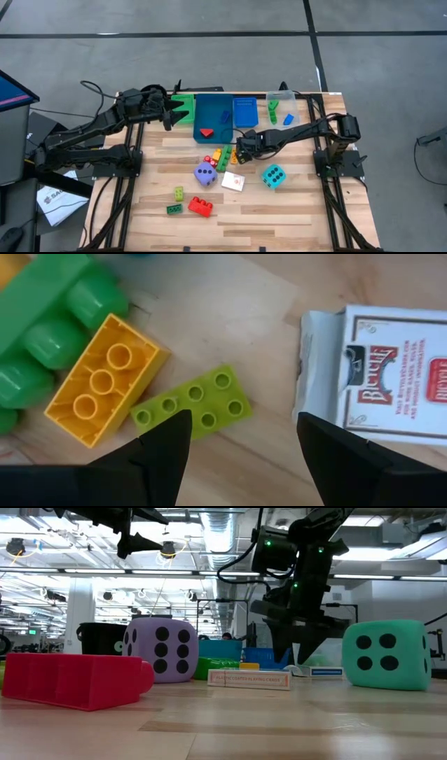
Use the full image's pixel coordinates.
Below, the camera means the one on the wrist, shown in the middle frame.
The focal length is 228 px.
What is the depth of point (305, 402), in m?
0.12
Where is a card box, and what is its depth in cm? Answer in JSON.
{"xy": [391, 380], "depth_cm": 11.2}
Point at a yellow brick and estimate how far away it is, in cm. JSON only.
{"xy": [105, 378], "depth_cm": 12.0}
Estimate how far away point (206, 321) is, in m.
0.14
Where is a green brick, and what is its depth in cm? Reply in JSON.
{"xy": [48, 323], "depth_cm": 11.4}
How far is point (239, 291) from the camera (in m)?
0.13
